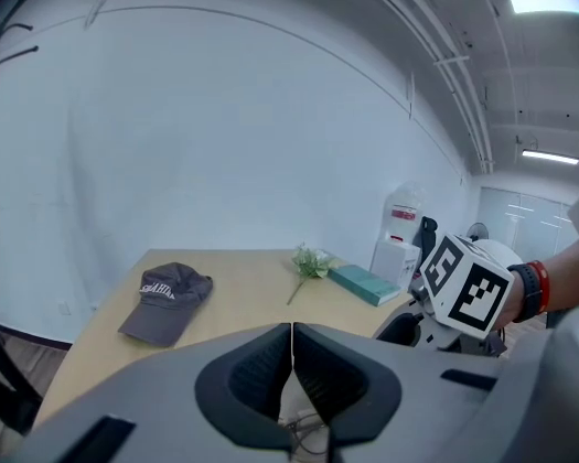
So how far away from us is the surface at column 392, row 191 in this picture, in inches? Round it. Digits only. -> 62
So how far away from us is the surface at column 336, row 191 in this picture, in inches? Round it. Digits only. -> 49
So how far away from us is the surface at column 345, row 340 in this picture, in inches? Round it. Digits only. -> 3
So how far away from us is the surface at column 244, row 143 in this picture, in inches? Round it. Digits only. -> 35
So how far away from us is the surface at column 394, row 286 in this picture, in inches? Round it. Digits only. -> 25
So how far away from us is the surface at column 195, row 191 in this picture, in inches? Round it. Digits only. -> 32
